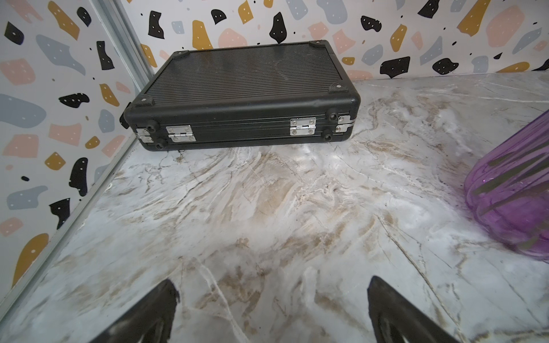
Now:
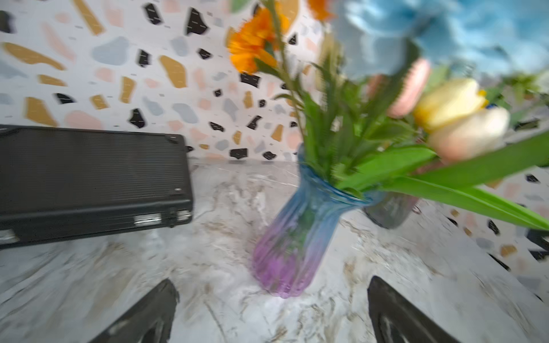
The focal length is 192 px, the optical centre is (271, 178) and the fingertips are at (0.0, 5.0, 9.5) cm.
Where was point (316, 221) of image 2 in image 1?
out of view
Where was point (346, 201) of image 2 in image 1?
out of view
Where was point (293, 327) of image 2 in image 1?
out of view
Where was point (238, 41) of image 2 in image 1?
out of view
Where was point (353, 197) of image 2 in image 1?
out of view
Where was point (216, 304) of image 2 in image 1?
[409, 243]
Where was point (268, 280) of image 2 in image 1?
[508, 230]
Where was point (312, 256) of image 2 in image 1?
out of view
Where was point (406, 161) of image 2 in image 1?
out of view
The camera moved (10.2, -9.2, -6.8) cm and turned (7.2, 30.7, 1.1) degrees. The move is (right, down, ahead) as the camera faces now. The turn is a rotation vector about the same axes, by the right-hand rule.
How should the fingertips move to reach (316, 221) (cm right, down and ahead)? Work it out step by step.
Same point in image 1: out of view, so can't triangulate
Depth by eye ≈ 22.2 cm
Right of the camera ≈ 5.2 cm
Down from the camera ≈ 4.7 cm
Offset = (right, down, depth) − fingertips = (5.2, 4.7, 22.2) − (0.0, 5.0, 9.5) = (5.2, -0.3, 12.7) cm
Would the fingertips close on that exact spot? no
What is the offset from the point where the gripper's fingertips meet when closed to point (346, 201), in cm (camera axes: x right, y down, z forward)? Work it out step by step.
Same point in image 1: out of view, so can't triangulate
Depth by eye ≈ 18.6 cm
Right of the camera = (x − centre x) × depth / focal length = (346 − 271) × 18.6 / 192 = 7.3 cm
Down from the camera = (y − centre y) × depth / focal length = (201 − 178) × 18.6 / 192 = 2.2 cm
Offset = (right, down, depth) − fingertips = (7.3, 2.2, 18.6) − (0.0, 5.0, 9.5) = (7.3, -2.8, 9.1) cm
Would the fingertips close on that exact spot? no
